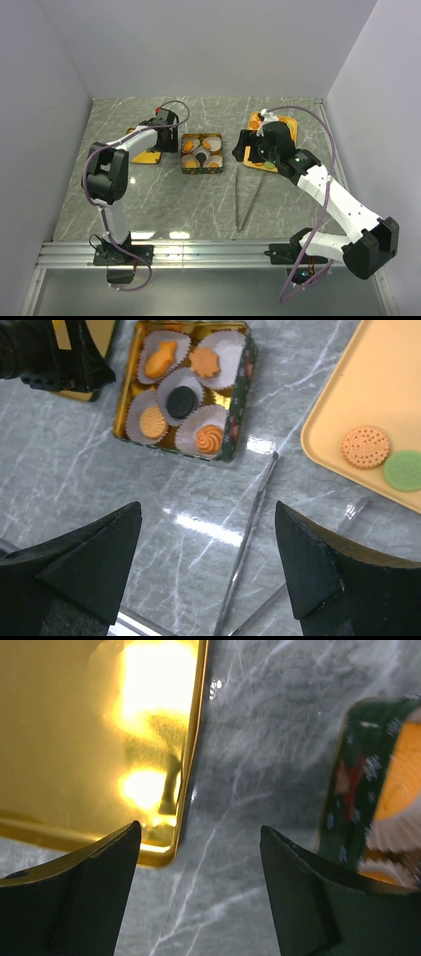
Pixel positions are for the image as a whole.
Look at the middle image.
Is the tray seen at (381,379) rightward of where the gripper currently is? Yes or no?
Yes.
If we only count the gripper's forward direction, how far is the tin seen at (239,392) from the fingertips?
0.204 meters.
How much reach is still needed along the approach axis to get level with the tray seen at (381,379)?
0.194 meters.
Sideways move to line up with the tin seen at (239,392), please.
0.034 meters right.
